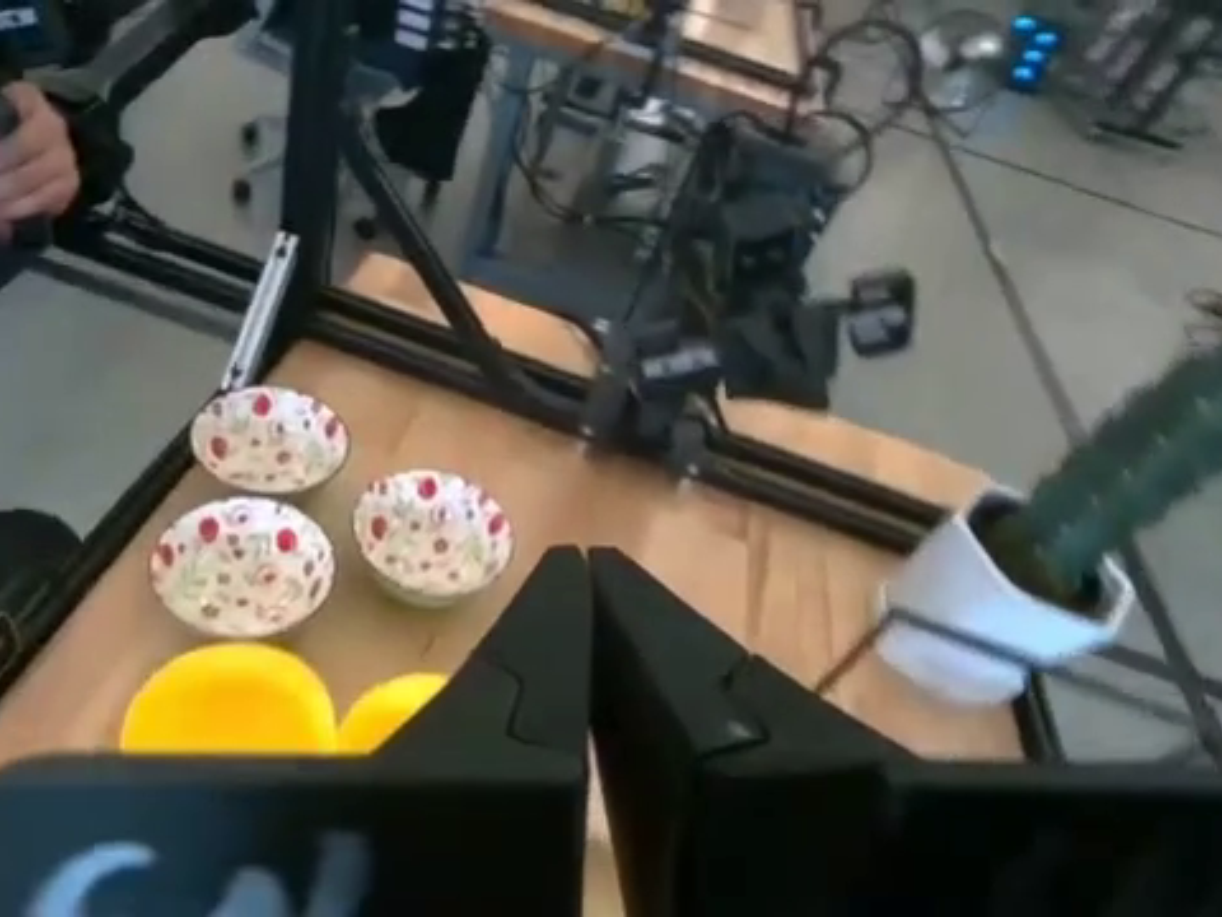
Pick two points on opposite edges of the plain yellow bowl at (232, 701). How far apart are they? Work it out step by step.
True size ≈ 12.4 cm
Opposite edges: (133, 697), (329, 697)
Size in pixels = 329 − 133 = 196 px
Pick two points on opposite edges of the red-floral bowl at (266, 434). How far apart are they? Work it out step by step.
True size ≈ 13.3 cm
Opposite edges: (192, 441), (347, 441)
Size in pixels = 347 − 192 = 155 px
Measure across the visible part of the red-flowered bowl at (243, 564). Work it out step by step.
True size ≈ 13.4 cm
Opposite edges: (151, 568), (334, 568)
Size in pixels = 334 − 151 = 183 px
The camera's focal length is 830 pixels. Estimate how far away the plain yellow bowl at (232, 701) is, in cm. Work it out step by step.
Depth = focal length × true size / size in pixels = 830 × 12.4 / 196 = 52.5 cm
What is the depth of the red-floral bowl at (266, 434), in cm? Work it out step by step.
Depth = focal length × true size / size in pixels = 830 × 13.3 / 155 = 71.2 cm
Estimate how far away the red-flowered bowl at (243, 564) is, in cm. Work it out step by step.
Depth = focal length × true size / size in pixels = 830 × 13.4 / 183 = 60.8 cm
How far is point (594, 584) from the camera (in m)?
0.091
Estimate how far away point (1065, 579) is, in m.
0.627
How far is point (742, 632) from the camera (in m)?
0.736
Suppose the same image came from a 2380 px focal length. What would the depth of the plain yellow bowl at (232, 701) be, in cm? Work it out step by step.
Depth = focal length × true size / size in pixels = 2380 × 12.4 / 196 = 150.6 cm
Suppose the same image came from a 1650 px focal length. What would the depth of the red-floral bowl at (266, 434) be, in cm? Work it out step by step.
Depth = focal length × true size / size in pixels = 1650 × 13.3 / 155 = 141.6 cm
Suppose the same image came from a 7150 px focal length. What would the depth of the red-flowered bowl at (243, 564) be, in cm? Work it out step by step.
Depth = focal length × true size / size in pixels = 7150 × 13.4 / 183 = 523.6 cm
